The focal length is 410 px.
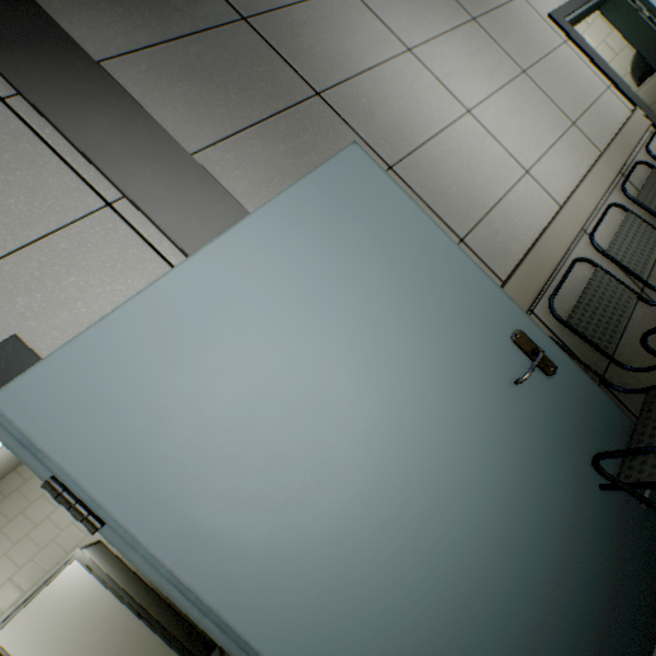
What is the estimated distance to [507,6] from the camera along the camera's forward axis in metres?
3.04

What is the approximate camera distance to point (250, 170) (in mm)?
1699

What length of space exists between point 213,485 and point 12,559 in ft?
17.9

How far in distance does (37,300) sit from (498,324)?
1.53m

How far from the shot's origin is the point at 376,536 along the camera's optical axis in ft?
3.79

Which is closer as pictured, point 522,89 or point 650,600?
point 650,600

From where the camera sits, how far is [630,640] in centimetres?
124

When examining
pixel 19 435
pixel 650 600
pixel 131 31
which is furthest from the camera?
pixel 131 31

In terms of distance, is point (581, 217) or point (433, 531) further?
point (581, 217)

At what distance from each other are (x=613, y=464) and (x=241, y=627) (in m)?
1.41

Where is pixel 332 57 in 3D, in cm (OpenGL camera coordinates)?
(3, 136, -214)

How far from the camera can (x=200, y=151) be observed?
1.66m

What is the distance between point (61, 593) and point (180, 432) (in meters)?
4.15

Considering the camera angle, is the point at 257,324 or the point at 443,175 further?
the point at 443,175

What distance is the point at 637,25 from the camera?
13.3 feet

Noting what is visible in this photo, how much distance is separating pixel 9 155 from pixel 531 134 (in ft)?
8.57

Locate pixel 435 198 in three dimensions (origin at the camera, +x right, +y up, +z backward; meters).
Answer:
(0.53, 0.63, -2.00)

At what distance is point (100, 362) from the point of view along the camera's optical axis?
1.14 metres

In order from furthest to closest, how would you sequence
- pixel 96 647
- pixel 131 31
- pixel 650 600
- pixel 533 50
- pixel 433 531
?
pixel 96 647, pixel 533 50, pixel 131 31, pixel 650 600, pixel 433 531

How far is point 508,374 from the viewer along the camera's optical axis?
4.80 ft

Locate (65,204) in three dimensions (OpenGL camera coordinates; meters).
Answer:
(-0.84, 0.39, -1.40)

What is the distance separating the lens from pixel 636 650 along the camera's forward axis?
4.04 ft

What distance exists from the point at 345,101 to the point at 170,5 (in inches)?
32.9
